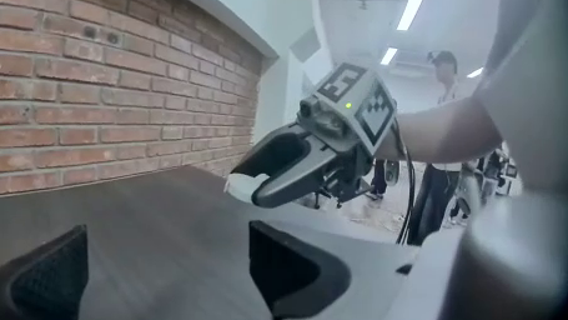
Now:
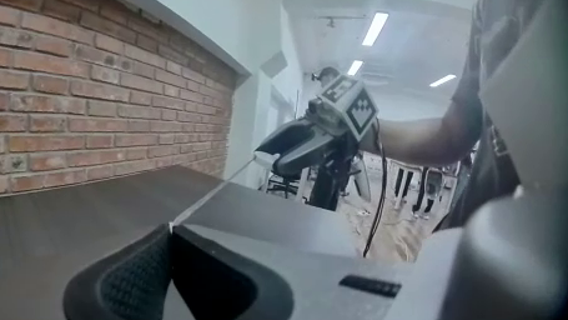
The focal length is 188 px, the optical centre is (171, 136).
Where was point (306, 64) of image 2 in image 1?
[336, 52]
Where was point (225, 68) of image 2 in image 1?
[247, 47]
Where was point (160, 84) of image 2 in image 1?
[162, 63]
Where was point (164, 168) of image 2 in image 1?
[170, 169]
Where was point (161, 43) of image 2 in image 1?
[162, 12]
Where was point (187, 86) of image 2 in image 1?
[200, 68]
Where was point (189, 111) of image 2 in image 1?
[202, 99]
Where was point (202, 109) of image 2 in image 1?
[220, 97]
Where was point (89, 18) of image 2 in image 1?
out of view
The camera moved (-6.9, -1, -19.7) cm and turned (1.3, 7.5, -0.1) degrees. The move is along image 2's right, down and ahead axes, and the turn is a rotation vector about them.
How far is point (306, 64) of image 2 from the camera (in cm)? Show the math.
In image 1: (336, 52)
Lens distortion: too large to triangulate
Depth by eye ≈ 389.7 cm
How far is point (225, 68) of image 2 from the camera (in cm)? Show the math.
In image 1: (247, 47)
Lens distortion: too large to triangulate
Depth by eye ≈ 134.9 cm
